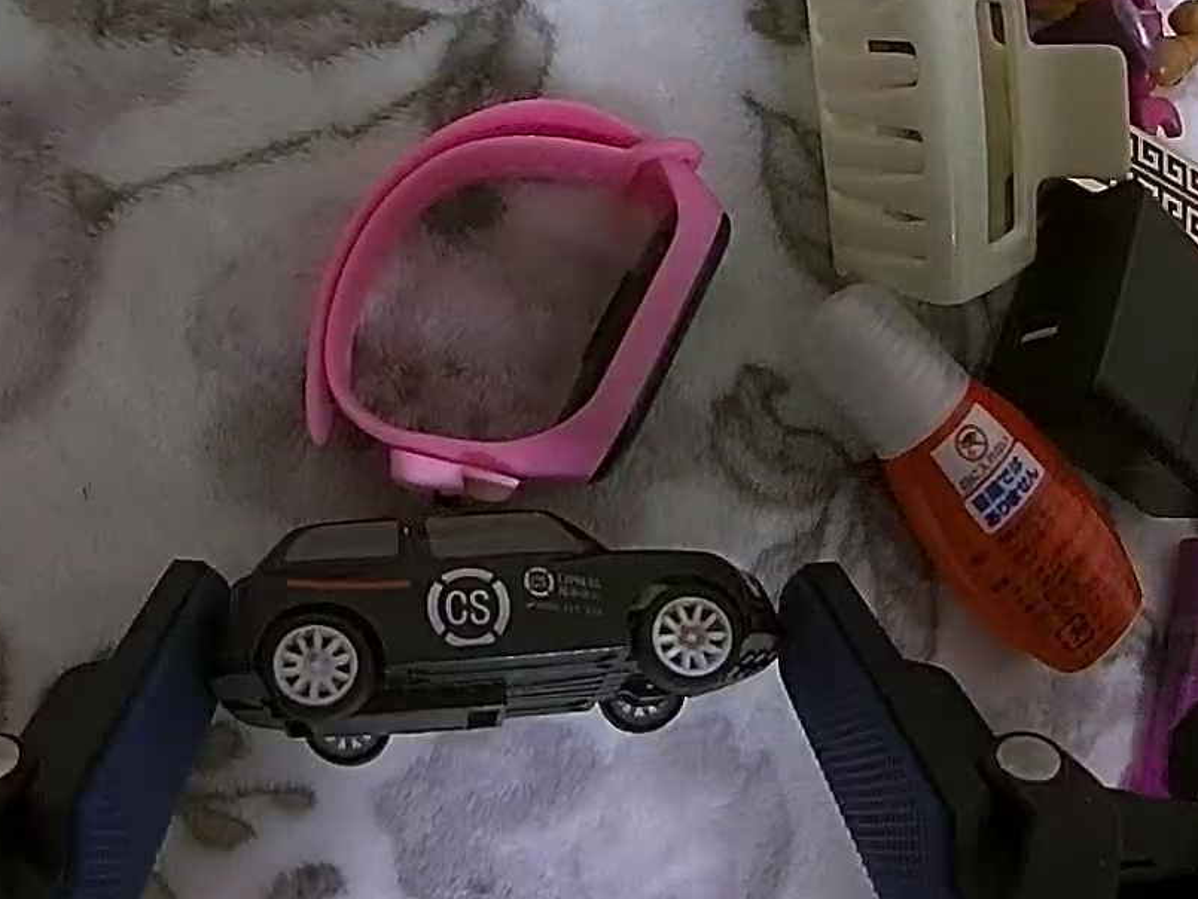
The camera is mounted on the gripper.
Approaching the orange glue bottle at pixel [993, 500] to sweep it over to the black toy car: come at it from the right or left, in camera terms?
right
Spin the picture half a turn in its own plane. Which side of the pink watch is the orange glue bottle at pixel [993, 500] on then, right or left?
left
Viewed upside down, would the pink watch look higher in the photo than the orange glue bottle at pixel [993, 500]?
no
